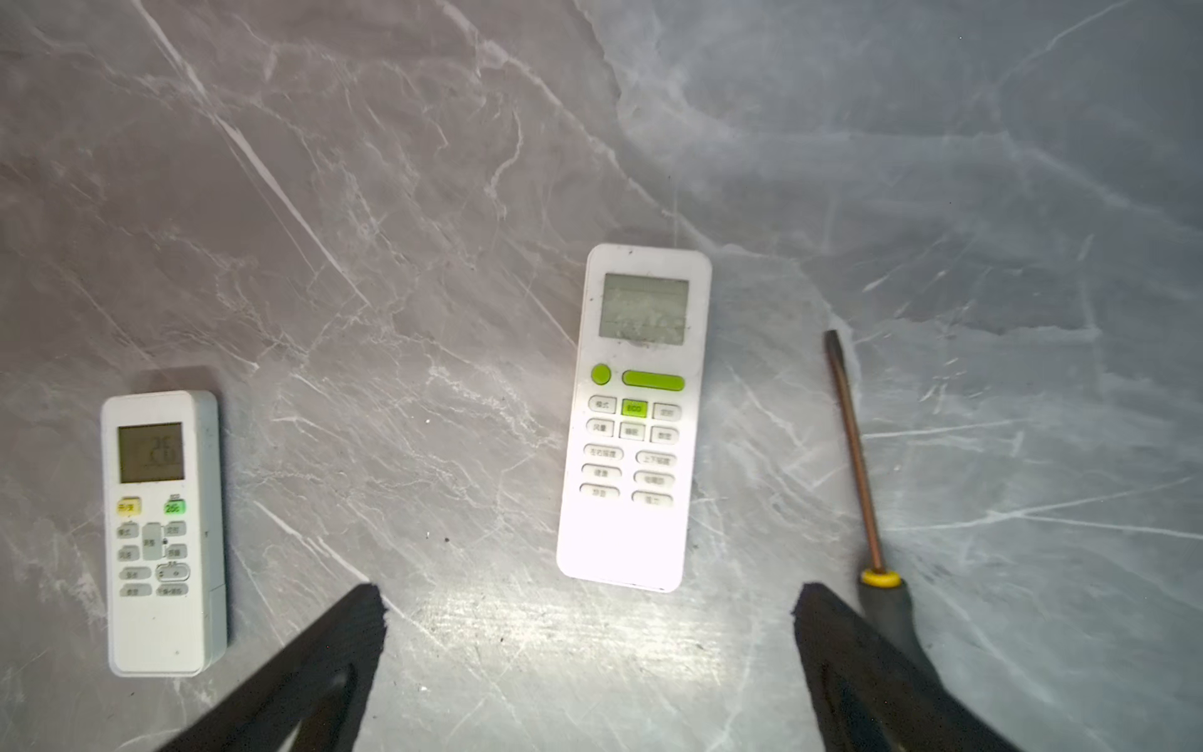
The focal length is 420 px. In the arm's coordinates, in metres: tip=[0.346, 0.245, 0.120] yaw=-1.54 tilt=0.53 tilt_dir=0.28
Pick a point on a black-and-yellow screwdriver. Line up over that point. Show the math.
Black-and-yellow screwdriver: at (883, 591)
Where the gripper would land: (614, 495)
Gap right in the picture ≈ 0.109 m
Gap up in the picture ≈ -0.032 m
Picture right, in the arm's axes = (cos(yaw), sin(yaw)) = (cos(-1.54), sin(-1.54)) = (0.031, -1.000)
Picture up, in the arm's axes = (-sin(yaw), cos(yaw)) = (1.000, 0.031)
Move = gap right · picture right + gap up · picture up = 0.109 · (0.031, -1.000) + (-0.032) · (1.000, 0.031) = (-0.029, -0.110) m
Target = tip + move = (0.346, 0.245) + (-0.029, -0.110) = (0.317, 0.135) m
Distance to move = √((-0.029)² + (-0.110)²) = 0.114 m
Lined up already (within 0.02 m)? 0.114 ≥ 0.02, so no
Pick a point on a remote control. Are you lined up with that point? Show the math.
Remote control: at (632, 429)
Where the gripper would land: (614, 495)
Gap right in the picture ≈ 0.009 m
Gap up in the picture ≈ 0.028 m
Picture right, in the arm's axes = (cos(yaw), sin(yaw)) = (cos(-1.54), sin(-1.54)) = (0.031, -1.000)
Picture up, in the arm's axes = (-sin(yaw), cos(yaw)) = (1.000, 0.031)
Move = gap right · picture right + gap up · picture up = 0.009 · (0.031, -1.000) + 0.028 · (1.000, 0.031) = (0.028, -0.008) m
Target = tip + move = (0.346, 0.245) + (0.028, -0.008) = (0.374, 0.237) m
Distance to move = √(0.028² + (-0.008)²) = 0.029 m
Lined up (within 0.02 m)? 0.029 ≥ 0.02, so no
